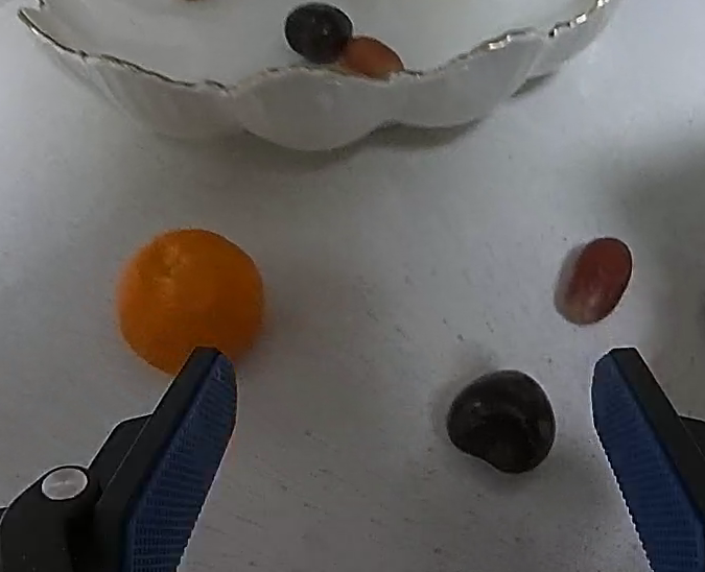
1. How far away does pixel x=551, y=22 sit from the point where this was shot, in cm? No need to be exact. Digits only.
25
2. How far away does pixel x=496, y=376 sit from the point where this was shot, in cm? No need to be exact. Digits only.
17
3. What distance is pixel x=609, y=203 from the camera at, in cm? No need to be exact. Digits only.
23
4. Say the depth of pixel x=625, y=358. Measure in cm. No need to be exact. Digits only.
11
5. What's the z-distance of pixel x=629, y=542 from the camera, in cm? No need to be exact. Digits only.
16
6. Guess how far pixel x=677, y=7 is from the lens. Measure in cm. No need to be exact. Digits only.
30
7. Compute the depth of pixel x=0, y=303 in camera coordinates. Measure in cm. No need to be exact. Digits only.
22
